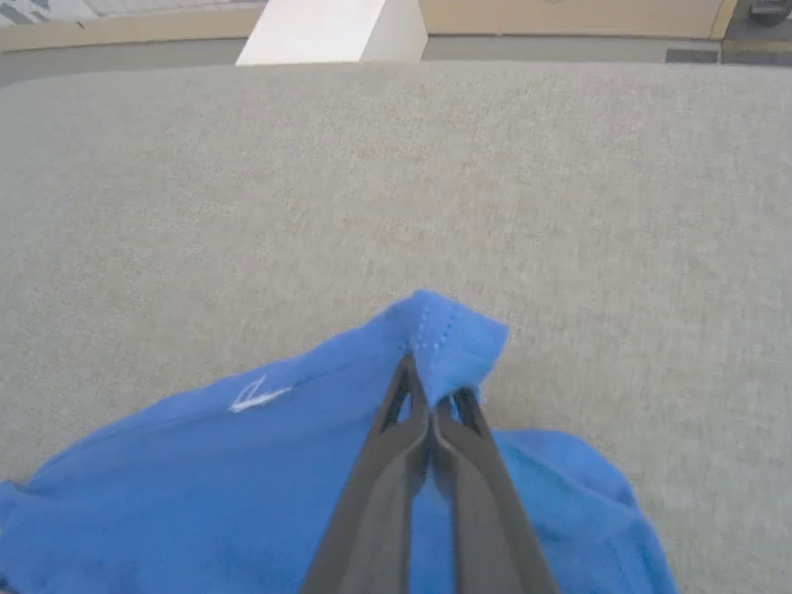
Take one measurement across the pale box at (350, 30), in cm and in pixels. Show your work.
Real size ≈ 28.8 cm
Opposite edges: (251, 33), (425, 28)
Size in pixels = sqrt((425 - 251)^2 + (33 - 28)^2) = 174 px
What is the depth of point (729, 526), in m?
0.159
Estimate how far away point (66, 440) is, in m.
0.247
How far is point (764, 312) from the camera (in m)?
0.182
